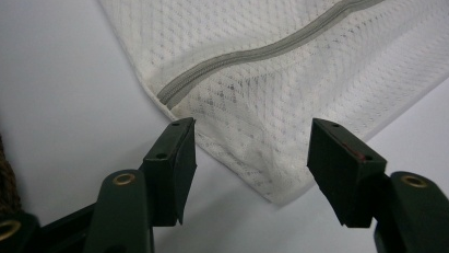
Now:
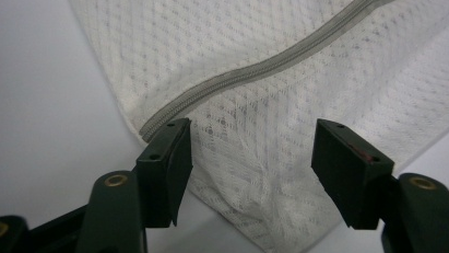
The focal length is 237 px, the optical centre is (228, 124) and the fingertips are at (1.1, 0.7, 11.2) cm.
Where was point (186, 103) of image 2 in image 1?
[200, 72]
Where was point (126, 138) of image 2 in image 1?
[143, 102]
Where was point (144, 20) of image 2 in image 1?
[162, 4]
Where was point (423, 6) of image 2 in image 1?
[386, 14]
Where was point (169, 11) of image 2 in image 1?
out of view
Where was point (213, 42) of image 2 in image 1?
[220, 29]
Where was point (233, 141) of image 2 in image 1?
[241, 102]
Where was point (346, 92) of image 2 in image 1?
[328, 75]
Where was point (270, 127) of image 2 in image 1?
[267, 98]
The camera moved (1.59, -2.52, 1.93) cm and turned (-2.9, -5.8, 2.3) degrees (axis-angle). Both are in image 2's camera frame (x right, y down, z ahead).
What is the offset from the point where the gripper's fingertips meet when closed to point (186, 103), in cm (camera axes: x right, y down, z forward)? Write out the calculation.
In image 1: (200, 72)
Lens distortion: small
Without the rotation = (200, 72) rotated by (2.9, 5.8, -2.3) degrees = (222, 60)
Shift in y = 60 - 103 = -43 px
Pixels from centre = 60 - 124 = -64 px
Depth = (focal length * move down - pixels from centre * move ahead) / shift = (237 * (-2.52) - (-64) * 1.93) / (-43) = (-597.24 - (-123.52)) / (-43) = -473.72 / (-43) = 11.0 cm
Right of the camera = (x - centre x) * depth / focal length = (186 - 228) * 11.0 / 237 = -1.9 cm
Down from the camera = (y - centre y) * depth / focal length = (103 - 124) * 11.0 / 237 = -1.0 cm
From the fingertips = (right, down, depth) - fingertips = (-1.9, -1.0, 11.0) - (1.1, 0.7, 11.2) = (-3.0, -1.7, -0.2) cm
Between the fingers? maybe
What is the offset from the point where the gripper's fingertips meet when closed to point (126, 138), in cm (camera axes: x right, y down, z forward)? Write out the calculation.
In image 1: (143, 102)
Lens distortion: small
Without the rotation = (143, 102) rotated by (2.9, 5.8, -2.3) degrees = (168, 94)
Shift in y = 94 - 138 = -44 px
Pixels from centre = 94 - 124 = -30 px
Depth = (focal length * move down - pixels from centre * move ahead) / shift = (237 * (-2.52) - (-30) * 1.93) / (-44) = (-597.24 - (-57.9)) / (-44) = -539.34 / (-44) = 12.3 cm
Right of the camera = (x - centre x) * depth / focal length = (126 - 228) * 12.3 / 237 = -5.3 cm
Down from the camera = (y - centre y) * depth / focal length = (138 - 124) * 12.3 / 237 = 0.7 cm
From the fingertips = (right, down, depth) - fingertips = (-5.3, 0.7, 12.3) - (1.1, 0.7, 11.2) = (-6.4, 0.0, 1.1) cm
Between the fingers? no
